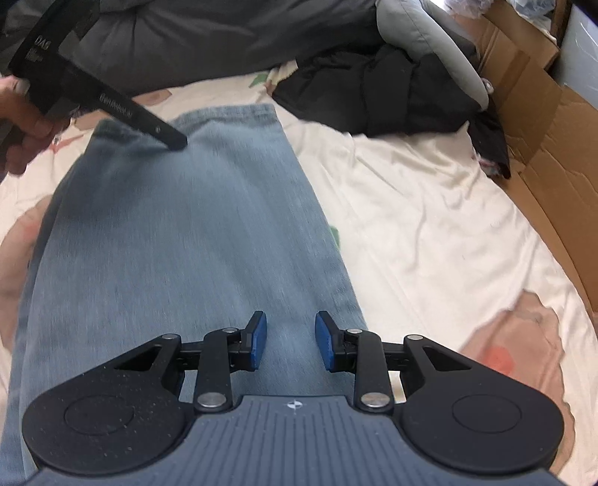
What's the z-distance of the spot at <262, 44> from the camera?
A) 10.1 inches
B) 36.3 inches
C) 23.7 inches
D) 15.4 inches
D) 15.4 inches
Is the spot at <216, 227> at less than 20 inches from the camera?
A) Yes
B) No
A) Yes
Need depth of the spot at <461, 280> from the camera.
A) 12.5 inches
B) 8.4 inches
B) 8.4 inches
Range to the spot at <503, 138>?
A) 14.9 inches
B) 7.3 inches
A) 14.9 inches
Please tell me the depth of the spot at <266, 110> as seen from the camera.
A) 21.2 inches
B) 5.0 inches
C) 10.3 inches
C) 10.3 inches
